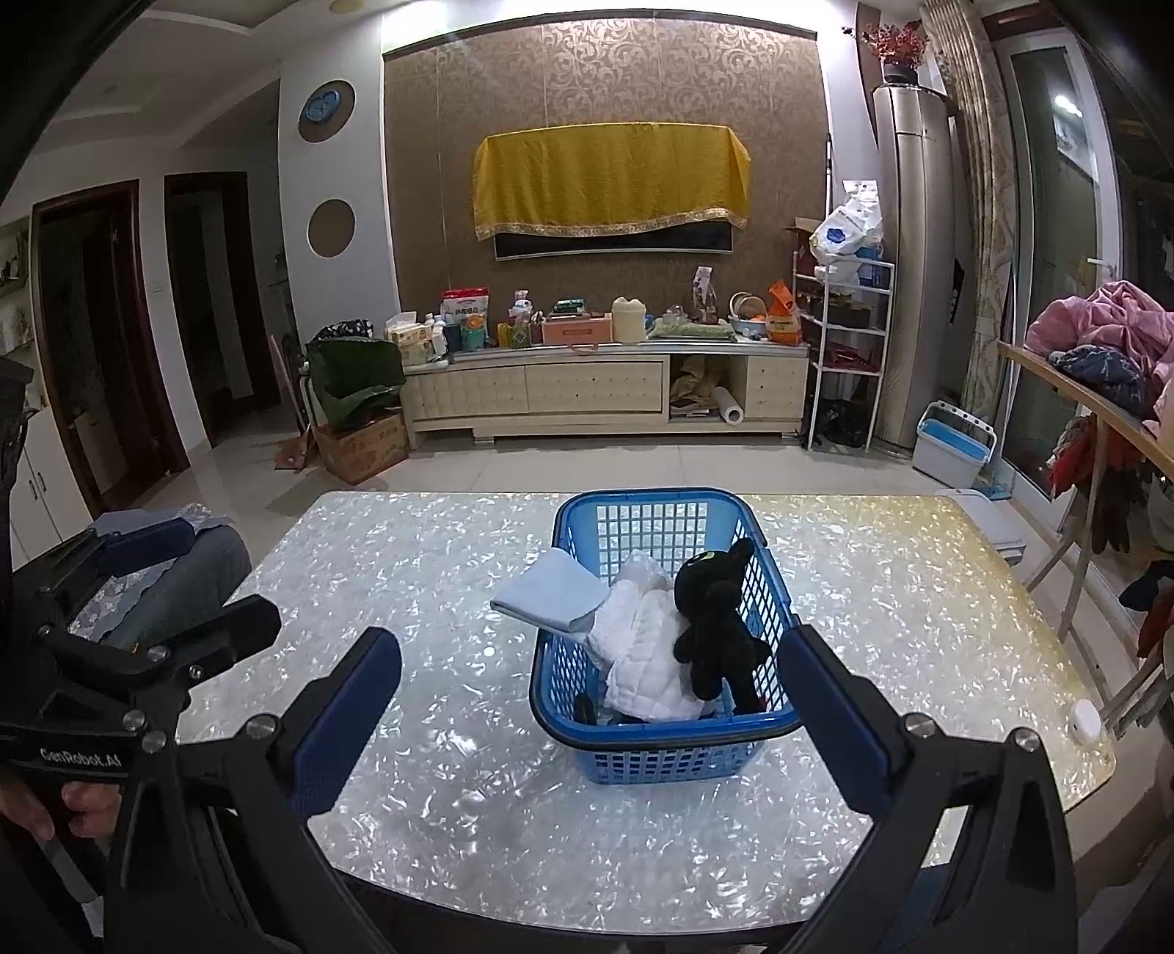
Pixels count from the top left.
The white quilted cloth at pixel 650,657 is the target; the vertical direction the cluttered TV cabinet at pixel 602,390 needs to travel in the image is down.
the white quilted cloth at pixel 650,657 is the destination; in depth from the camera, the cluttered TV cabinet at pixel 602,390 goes closer
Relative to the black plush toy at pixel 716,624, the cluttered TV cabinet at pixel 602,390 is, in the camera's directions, 5 centimetres to the left, 54 centimetres up and 142 centimetres forward.
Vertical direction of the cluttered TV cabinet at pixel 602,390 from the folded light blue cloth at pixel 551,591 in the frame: up
